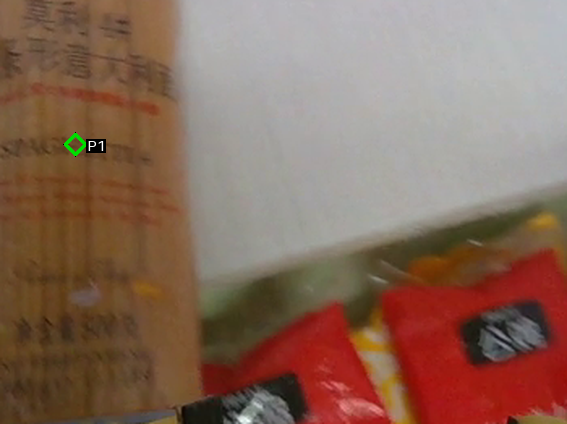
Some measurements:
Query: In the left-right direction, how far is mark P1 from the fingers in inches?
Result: 3.7 inches to the left
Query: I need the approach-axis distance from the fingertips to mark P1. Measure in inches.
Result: 4.7 inches
